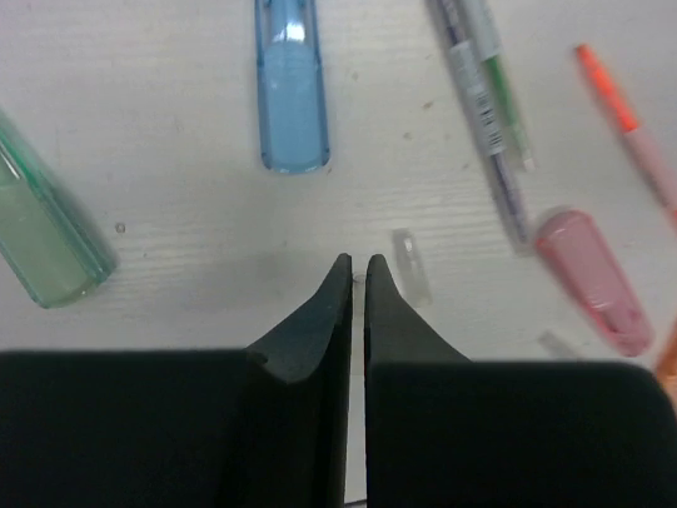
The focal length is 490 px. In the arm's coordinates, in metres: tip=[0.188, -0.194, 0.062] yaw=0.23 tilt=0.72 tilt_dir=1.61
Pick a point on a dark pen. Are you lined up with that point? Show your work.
Dark pen: pixel (471, 83)
Spot straight below the gripper: (339, 247)
Offset right in the picture ≈ 0.055 m
Offset up in the picture ≈ 0.070 m
Picture right, in the arm's axes = (cos(yaw), sin(yaw)) = (cos(0.23), sin(0.23)) = (0.974, 0.228)
Picture up, in the arm's axes = (-sin(yaw), cos(yaw)) = (-0.228, 0.974)
Move = offset right × picture right + offset up × picture up = 0.055 × (0.974, 0.228) + 0.070 × (-0.228, 0.974) = (0.038, 0.081) m
Target = tip + move = (0.188, -0.194) + (0.038, 0.081) = (0.226, -0.113) m
Distance to move = √(0.038² + 0.081²) = 0.089 m
Lined up (within 0.02 m)? 0.089 ≥ 0.02, so no
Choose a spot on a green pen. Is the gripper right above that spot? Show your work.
Green pen: pixel (483, 33)
Spot straight below the gripper: (339, 247)
Offset right in the picture ≈ 0.060 m
Offset up in the picture ≈ 0.090 m
Picture right, in the arm's axes = (cos(yaw), sin(yaw)) = (cos(0.23), sin(0.23)) = (0.974, 0.228)
Picture up, in the arm's axes = (-sin(yaw), cos(yaw)) = (-0.228, 0.974)
Move = offset right × picture right + offset up × picture up = 0.060 × (0.974, 0.228) + 0.090 × (-0.228, 0.974) = (0.038, 0.101) m
Target = tip + move = (0.188, -0.194) + (0.038, 0.101) = (0.226, -0.093) m
Distance to move = √(0.038² + 0.101²) = 0.108 m
Lined up (within 0.02 m)? 0.108 ≥ 0.02, so no
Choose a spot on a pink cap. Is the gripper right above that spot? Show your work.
Pink cap: pixel (592, 280)
Spot straight below the gripper: (339, 247)
Offset right in the picture ≈ 0.120 m
Offset up in the picture ≈ -0.020 m
Picture right, in the arm's axes = (cos(yaw), sin(yaw)) = (cos(0.23), sin(0.23)) = (0.974, 0.228)
Picture up, in the arm's axes = (-sin(yaw), cos(yaw)) = (-0.228, 0.974)
Move = offset right × picture right + offset up × picture up = 0.120 × (0.974, 0.228) + (-0.020) × (-0.228, 0.974) = (0.121, 0.008) m
Target = tip + move = (0.188, -0.194) + (0.121, 0.008) = (0.309, -0.186) m
Distance to move = √(0.121² + 0.008²) = 0.121 m
Lined up (within 0.02 m)? 0.121 ≥ 0.02, so no
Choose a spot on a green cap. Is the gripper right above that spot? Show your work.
Green cap: pixel (39, 208)
Spot straight below the gripper: (339, 247)
Offset right in the picture ≈ -0.110 m
Offset up in the picture ≈ 0.021 m
Picture right, in the arm's axes = (cos(yaw), sin(yaw)) = (cos(0.23), sin(0.23)) = (0.974, 0.228)
Picture up, in the arm's axes = (-sin(yaw), cos(yaw)) = (-0.228, 0.974)
Move = offset right × picture right + offset up × picture up = -0.110 × (0.974, 0.228) + 0.021 × (-0.228, 0.974) = (-0.112, -0.005) m
Target = tip + move = (0.188, -0.194) + (-0.112, -0.005) = (0.076, -0.199) m
Distance to move = √((-0.112)² + (-0.005)²) = 0.112 m
Lined up (within 0.02 m)? 0.112 ≥ 0.02, so no
